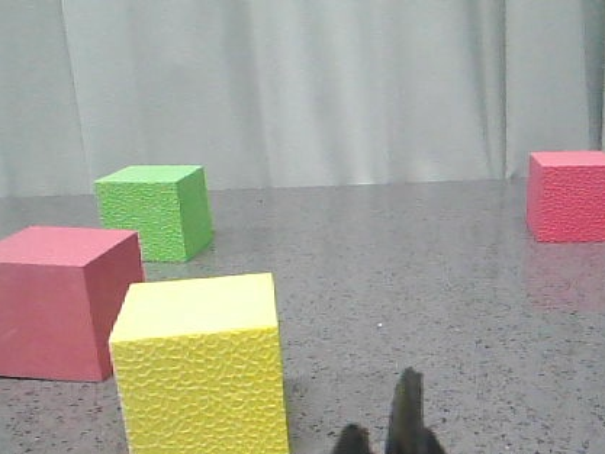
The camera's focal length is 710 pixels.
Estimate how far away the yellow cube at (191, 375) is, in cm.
25.3
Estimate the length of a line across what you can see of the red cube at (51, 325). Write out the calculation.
Actual size ≈ 7.9 cm
Endpoints: (49, 378), (55, 228)
Size in the image = √((55 − 49)² + (378 − 228)²) = 150 px
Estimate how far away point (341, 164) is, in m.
0.771
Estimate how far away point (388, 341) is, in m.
0.392
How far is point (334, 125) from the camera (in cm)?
75.3
